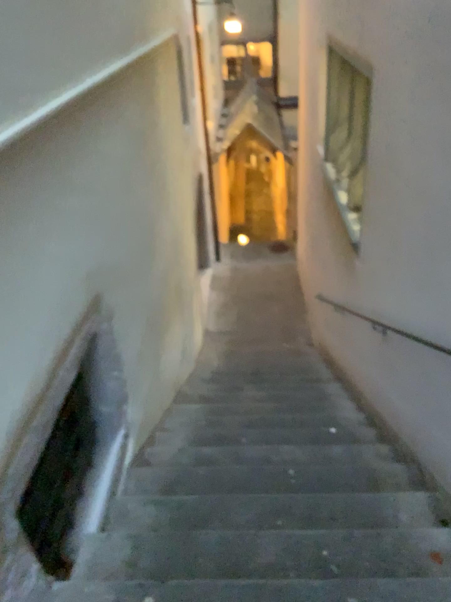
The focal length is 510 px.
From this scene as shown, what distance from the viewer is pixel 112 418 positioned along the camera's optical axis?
278 cm

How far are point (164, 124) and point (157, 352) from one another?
1.94 metres

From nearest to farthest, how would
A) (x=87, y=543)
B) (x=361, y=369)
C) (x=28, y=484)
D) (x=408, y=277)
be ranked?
1. (x=28, y=484)
2. (x=87, y=543)
3. (x=408, y=277)
4. (x=361, y=369)

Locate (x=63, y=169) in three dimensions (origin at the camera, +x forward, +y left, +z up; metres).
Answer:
(2.03, 0.64, 0.50)

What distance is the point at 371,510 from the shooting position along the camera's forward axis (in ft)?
7.88

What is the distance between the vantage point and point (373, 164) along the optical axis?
11.6ft

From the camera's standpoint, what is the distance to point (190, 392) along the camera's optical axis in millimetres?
4965

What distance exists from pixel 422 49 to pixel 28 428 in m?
2.40

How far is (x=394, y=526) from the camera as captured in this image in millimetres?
2258

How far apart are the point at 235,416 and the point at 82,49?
2.83 meters

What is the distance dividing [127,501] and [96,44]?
230 centimetres

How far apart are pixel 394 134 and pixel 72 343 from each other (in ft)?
7.12

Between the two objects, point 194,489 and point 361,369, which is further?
point 361,369

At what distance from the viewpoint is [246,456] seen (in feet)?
10.3

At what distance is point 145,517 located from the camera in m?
2.45

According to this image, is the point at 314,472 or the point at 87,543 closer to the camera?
the point at 87,543

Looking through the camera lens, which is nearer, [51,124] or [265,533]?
[51,124]

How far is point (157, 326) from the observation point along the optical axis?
12.5ft

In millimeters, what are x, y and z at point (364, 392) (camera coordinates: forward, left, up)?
(4141, -1140, -802)

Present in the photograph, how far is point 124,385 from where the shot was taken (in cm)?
286

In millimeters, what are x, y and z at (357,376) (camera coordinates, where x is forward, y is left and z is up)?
(4473, -1170, -721)

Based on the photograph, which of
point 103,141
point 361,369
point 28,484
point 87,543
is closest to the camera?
point 28,484

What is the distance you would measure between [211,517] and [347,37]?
12.8 feet
